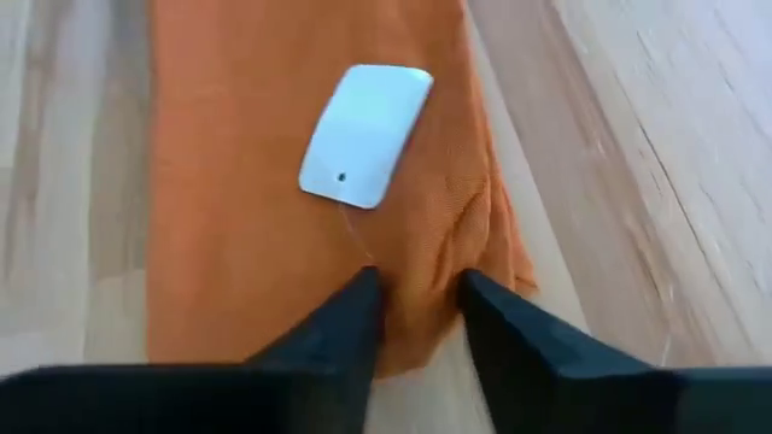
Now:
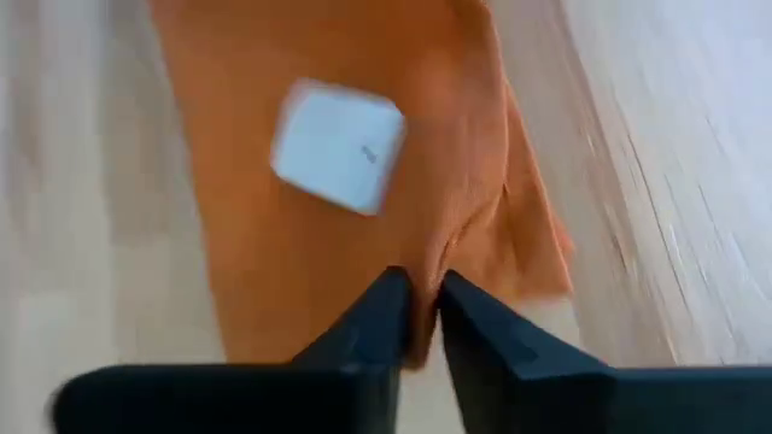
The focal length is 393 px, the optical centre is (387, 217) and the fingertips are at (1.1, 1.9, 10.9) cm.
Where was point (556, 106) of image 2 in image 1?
[558, 114]
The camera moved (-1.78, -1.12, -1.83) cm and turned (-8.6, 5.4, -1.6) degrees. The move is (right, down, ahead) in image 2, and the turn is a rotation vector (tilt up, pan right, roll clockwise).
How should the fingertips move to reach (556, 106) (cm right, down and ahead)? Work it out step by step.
Same point in image 1: (558, 114)
Lens distortion: small
Corrected for the turn = (558, 114) rotated by (8.6, -5.4, 1.6) degrees = (527, 58)
Disparity in y = 58 - 106 = -48 px
Pixels from centre = 58 - 217 = -159 px
Depth = (focal length * move down - pixels from centre * move ahead) / disparity = (393 * (-1.12) - (-159) * (-1.83)) / (-48) = (-440.16 - 290.97) / (-48) = -731.13 / (-48) = 15.2 cm
Right of the camera = (x - centre x) * depth / focal length = (556 - 387) * 15.2 / 393 = 6.5 cm
Down from the camera = (y - centre y) * depth / focal length = (106 - 217) * 15.2 / 393 = -4.3 cm
Offset = (right, down, depth) - fingertips = (6.5, -4.3, 15.2) - (1.1, 1.9, 10.9) = (5.4, -6.2, 4.3) cm
Would the fingertips close on that exact spot? no
